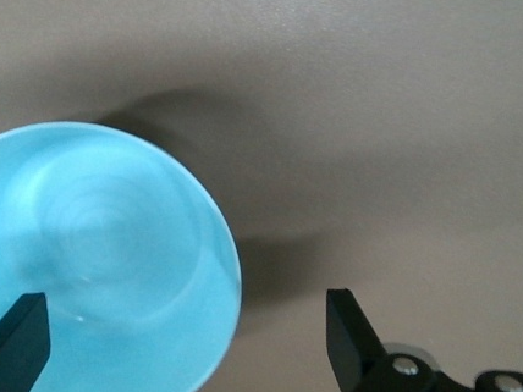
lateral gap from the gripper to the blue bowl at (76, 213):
Left 5.3 centimetres
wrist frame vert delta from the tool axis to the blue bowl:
Up 1.7 centimetres
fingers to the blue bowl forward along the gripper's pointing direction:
5.0 centimetres
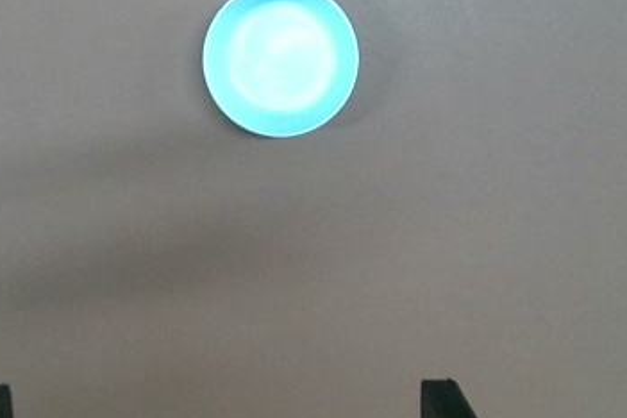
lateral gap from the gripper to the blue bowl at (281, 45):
Right 3.0 centimetres
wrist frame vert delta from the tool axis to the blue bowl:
Up 9.1 centimetres
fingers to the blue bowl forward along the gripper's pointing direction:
42.1 centimetres
